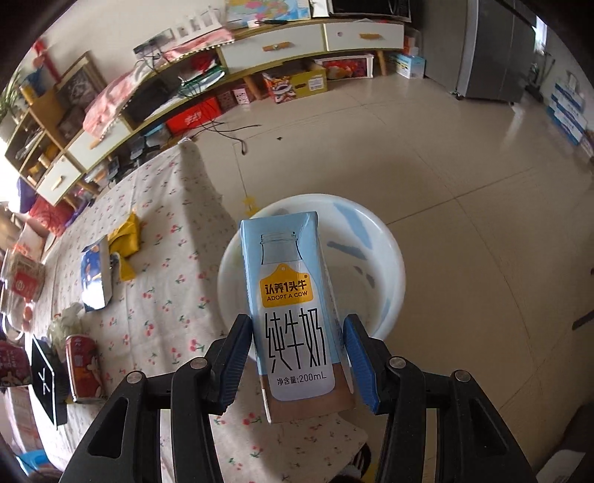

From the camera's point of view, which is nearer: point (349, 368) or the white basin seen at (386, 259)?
Point (349, 368).
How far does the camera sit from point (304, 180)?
66.8 cm.
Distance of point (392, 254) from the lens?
20.4 cm.
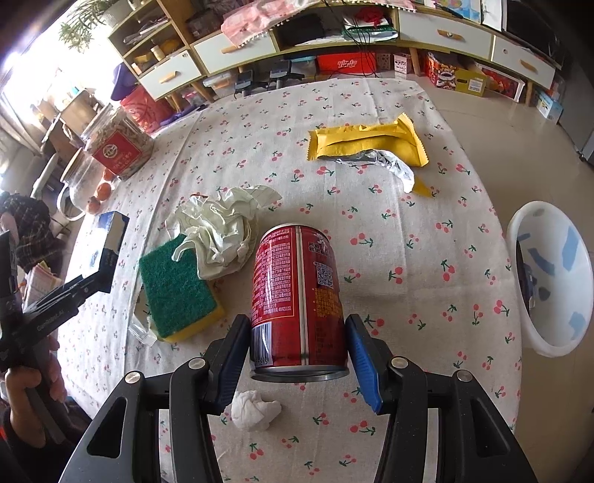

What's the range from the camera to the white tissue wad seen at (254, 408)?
14.0 cm.
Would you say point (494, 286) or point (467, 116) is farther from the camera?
Point (467, 116).
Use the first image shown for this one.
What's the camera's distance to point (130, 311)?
21.7 cm.
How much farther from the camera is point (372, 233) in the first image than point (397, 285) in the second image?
7.0 cm.
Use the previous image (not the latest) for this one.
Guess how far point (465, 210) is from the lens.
54.3 cm.
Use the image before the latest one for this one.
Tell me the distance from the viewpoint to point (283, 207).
25.4 cm.
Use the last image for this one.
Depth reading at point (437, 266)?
16.2 cm.
